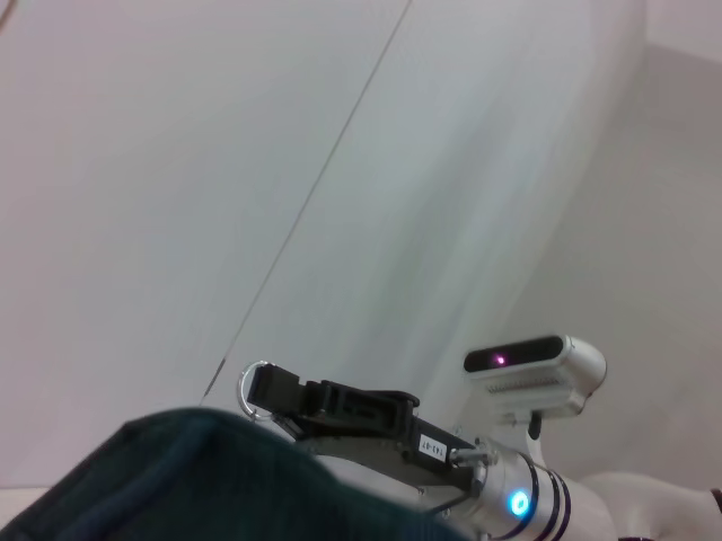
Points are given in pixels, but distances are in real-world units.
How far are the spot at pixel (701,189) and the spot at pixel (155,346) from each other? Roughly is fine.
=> about 144 cm
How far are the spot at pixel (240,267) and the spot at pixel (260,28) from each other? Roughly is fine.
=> about 22 cm
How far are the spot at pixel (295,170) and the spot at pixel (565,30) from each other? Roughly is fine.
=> about 69 cm
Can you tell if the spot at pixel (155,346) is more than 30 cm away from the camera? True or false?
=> true
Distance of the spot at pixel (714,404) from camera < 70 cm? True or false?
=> false
